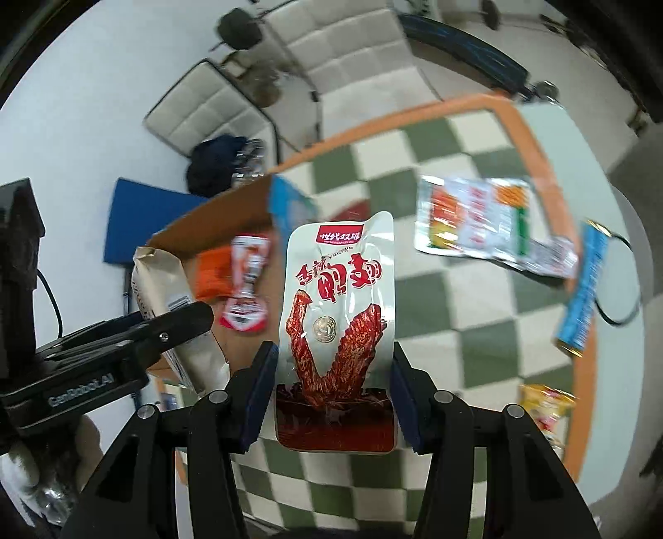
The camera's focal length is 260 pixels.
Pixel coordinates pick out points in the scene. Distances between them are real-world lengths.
How far apart, point to point, are pixel (482, 239) and pixel (337, 144)?
260 millimeters
I'd like the distance from the camera to pixel (337, 144).
365 millimeters
What's farther from the viewpoint: pixel (240, 251) or pixel (482, 239)?
pixel (240, 251)
Pixel (465, 359) is less than 600 millimeters from camera, true?
yes
Which one's further back, pixel (408, 209) or pixel (381, 79)?
pixel (381, 79)
distance camera pixel (351, 342)
112 millimeters
Any idea how far pixel (408, 209) is from pixel (351, 342)?
245 millimeters
Let me check the distance from pixel (240, 251) to pixel (381, 79).
789 millimeters
